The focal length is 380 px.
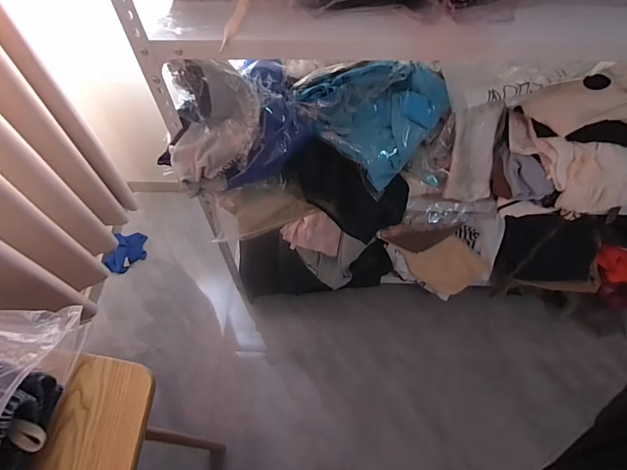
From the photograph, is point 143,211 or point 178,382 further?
point 143,211

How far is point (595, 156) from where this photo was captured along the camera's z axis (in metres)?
0.775

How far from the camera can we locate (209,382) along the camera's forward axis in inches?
51.01

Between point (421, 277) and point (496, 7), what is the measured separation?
2.806 feet

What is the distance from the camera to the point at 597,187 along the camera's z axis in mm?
790

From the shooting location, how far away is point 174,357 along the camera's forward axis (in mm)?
1334

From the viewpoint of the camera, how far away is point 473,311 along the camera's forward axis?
1376mm

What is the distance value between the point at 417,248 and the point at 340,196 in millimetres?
503

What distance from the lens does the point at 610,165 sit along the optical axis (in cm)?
77.4

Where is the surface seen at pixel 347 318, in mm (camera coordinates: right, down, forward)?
(120, 296, 1364)

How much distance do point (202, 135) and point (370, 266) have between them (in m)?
0.776

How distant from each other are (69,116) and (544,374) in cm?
168.7

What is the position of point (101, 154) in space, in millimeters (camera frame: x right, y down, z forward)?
(-648, -248, 1173)

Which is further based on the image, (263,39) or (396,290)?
(396,290)

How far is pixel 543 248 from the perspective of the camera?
1.324 m

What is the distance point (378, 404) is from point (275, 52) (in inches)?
41.72

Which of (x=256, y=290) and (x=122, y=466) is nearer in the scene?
(x=122, y=466)

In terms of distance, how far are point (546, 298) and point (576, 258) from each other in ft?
0.648

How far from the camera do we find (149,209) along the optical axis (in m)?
1.599

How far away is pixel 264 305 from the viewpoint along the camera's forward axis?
4.500ft

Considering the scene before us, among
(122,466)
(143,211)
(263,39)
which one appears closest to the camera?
(122,466)

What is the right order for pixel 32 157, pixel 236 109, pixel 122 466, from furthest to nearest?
pixel 32 157 → pixel 236 109 → pixel 122 466

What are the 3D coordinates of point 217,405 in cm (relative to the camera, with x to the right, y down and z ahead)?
(-31.5, 56.1, 125.7)
